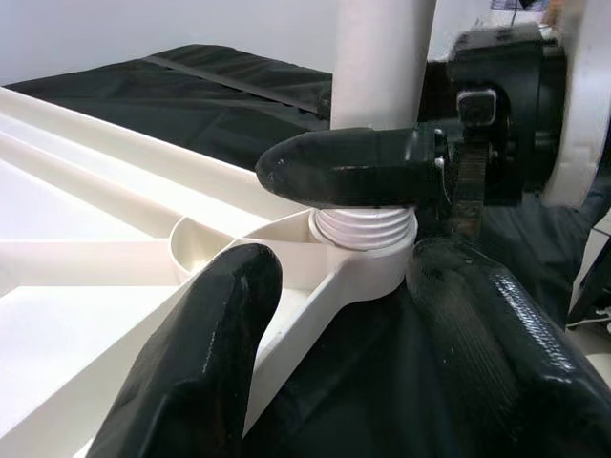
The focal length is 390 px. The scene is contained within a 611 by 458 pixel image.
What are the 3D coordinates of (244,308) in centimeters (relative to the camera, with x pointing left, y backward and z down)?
(1.2, -7.3, 1.6)

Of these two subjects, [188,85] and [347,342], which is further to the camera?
[188,85]

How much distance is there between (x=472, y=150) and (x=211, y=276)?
91mm

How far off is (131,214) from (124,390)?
187 mm

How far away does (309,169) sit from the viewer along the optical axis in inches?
5.16

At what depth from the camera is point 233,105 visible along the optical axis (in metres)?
0.390

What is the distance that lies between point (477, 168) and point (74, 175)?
0.246 m

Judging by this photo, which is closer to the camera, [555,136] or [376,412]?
[555,136]

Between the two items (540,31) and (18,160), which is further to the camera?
(18,160)

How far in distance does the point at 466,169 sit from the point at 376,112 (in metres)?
0.035

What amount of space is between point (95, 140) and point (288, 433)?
0.237 meters

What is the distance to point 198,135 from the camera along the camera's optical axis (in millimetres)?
339

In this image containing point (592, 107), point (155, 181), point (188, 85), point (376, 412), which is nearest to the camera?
point (592, 107)

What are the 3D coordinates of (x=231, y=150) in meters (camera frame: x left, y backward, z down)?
(0.062, -0.318, -0.061)

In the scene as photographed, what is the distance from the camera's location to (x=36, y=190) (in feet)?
0.856

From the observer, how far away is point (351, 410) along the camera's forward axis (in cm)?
15.5

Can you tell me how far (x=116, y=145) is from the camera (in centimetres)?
26.4

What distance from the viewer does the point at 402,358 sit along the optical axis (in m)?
0.173

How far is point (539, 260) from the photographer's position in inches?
8.75

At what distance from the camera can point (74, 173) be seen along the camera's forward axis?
0.256m

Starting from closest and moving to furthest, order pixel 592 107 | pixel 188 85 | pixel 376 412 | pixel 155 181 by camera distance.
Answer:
1. pixel 592 107
2. pixel 376 412
3. pixel 155 181
4. pixel 188 85

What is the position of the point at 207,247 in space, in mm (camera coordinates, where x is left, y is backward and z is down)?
(49, -193, 11)
